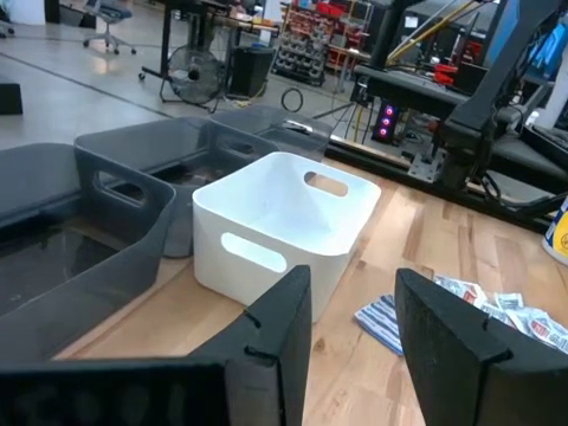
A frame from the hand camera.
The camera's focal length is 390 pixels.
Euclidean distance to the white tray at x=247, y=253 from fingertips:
256 mm.
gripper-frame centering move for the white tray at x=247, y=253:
80 mm to the left / 97 mm down.
